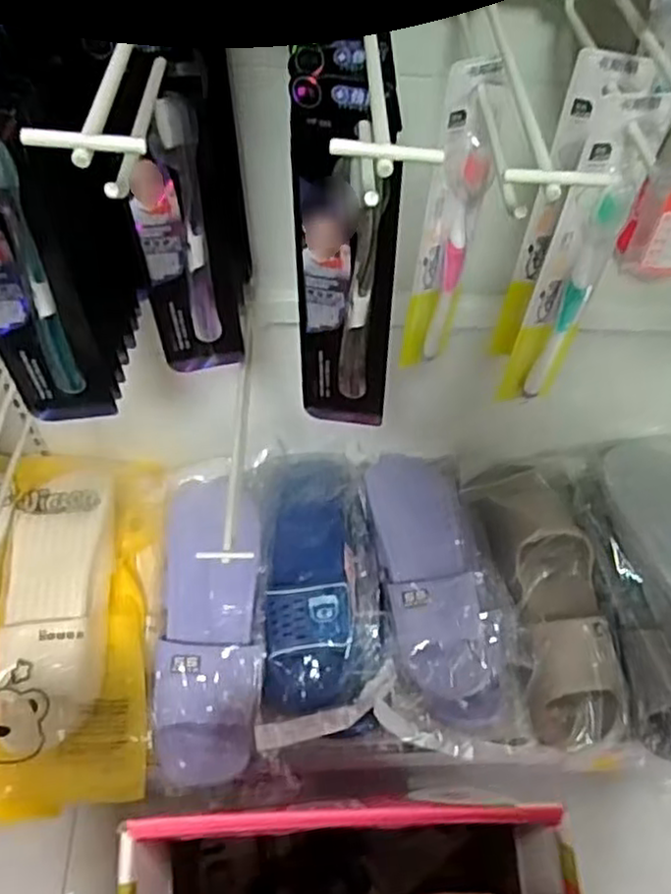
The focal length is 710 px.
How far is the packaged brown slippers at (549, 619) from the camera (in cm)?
88.0
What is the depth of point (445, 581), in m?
0.823
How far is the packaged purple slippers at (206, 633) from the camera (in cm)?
79.6
